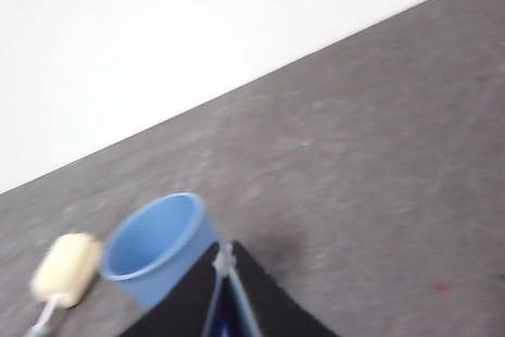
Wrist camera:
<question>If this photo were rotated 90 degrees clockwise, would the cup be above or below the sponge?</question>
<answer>Below.</answer>
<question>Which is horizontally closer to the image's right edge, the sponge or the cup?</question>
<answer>The cup.</answer>
